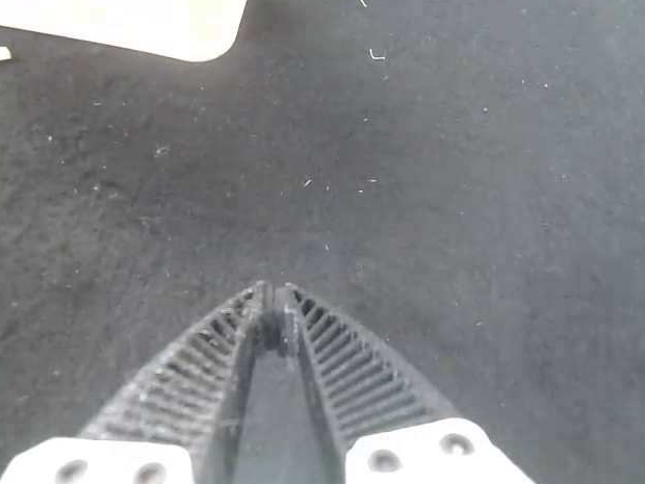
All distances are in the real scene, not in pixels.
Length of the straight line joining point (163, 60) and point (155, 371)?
6.1 inches
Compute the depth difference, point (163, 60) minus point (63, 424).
2.2 inches
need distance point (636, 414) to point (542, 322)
1.7 inches
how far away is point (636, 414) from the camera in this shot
6.5 inches
